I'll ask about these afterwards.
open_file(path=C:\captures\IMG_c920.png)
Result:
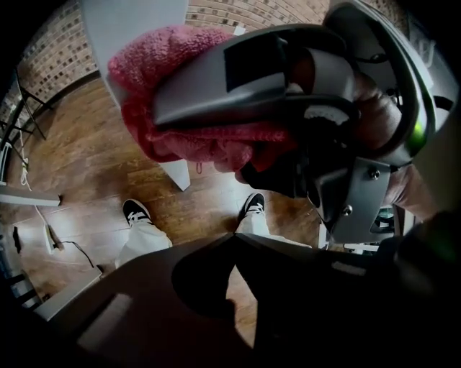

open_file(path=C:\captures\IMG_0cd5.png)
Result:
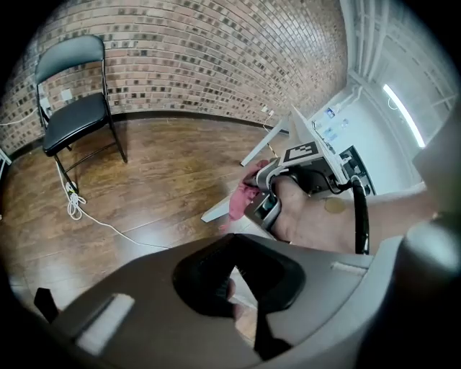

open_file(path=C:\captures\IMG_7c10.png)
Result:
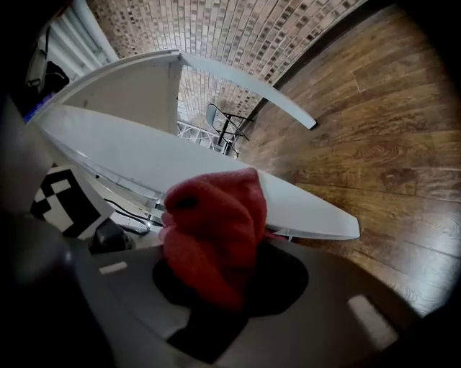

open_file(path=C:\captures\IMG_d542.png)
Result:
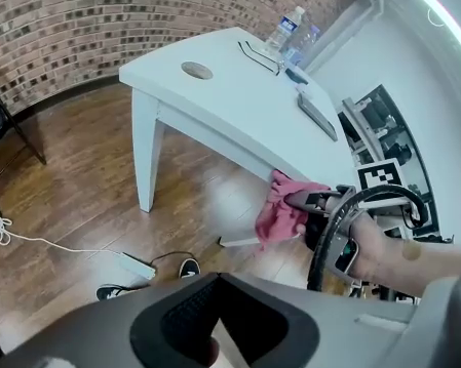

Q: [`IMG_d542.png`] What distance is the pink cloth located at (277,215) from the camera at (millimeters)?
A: The pink cloth located at (277,215) sits about 288 mm away.
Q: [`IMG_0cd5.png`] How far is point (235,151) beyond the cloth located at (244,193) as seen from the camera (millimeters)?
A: Around 999 mm deeper.
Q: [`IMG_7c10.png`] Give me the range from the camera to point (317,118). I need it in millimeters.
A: Estimated at 414 mm.
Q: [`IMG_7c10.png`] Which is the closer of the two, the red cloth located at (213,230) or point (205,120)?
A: The red cloth located at (213,230) is the nearer one.
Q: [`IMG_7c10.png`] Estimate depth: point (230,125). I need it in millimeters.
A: Somewhere near 2137 mm.
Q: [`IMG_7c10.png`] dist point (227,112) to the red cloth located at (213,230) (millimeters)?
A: 2119 mm
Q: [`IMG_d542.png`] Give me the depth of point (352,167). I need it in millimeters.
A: I'd estimate 425 mm.
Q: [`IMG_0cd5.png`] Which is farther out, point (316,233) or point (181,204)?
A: Point (181,204), it's more distant.
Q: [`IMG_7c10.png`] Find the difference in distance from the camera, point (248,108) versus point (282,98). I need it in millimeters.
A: That's about 1127 mm.
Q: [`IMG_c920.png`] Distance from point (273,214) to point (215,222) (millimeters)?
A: Close to 375 mm.
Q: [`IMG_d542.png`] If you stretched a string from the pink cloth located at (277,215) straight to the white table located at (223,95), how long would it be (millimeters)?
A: Estimated: 235 mm.
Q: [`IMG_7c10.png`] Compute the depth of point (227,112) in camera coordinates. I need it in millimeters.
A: Somewhere near 1759 mm.
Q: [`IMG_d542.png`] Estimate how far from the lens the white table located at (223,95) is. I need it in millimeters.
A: The depth is 239 mm.
